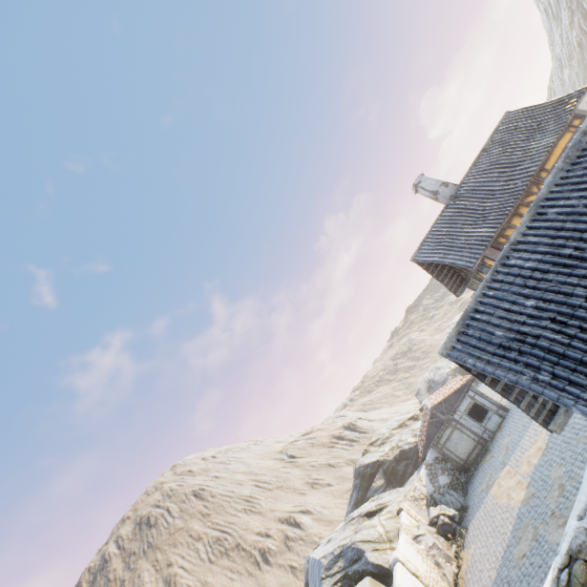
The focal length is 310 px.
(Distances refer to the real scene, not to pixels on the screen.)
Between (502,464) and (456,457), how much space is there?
5.24 m

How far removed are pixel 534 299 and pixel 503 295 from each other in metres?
0.55

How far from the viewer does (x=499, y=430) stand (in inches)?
882

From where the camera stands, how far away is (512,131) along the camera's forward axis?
53.5ft

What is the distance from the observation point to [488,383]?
264 inches

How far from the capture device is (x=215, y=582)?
45656mm

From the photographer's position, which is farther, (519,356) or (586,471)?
(586,471)

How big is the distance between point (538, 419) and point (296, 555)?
49.2m

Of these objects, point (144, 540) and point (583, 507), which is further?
point (144, 540)

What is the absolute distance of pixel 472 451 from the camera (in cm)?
2310

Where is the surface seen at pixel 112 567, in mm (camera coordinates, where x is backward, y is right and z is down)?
(-63715, -37523, 56808)

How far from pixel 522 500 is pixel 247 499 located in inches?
2294

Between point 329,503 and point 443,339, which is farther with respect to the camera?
point 443,339

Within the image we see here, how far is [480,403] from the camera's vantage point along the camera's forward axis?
23.7 m

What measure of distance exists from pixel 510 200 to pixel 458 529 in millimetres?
19073

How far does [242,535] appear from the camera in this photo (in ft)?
168

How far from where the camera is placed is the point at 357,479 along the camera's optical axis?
3590 cm

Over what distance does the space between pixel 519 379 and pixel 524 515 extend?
13392 mm

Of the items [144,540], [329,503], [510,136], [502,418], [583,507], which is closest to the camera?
[583,507]

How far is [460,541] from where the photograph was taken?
17168 mm

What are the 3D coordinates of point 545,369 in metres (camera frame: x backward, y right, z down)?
(-4.88, 4.06, 1.23)

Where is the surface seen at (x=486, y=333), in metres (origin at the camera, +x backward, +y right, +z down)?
(-5.99, 3.81, 0.79)

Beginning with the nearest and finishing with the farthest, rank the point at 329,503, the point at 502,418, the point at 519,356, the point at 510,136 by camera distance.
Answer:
the point at 519,356, the point at 510,136, the point at 502,418, the point at 329,503
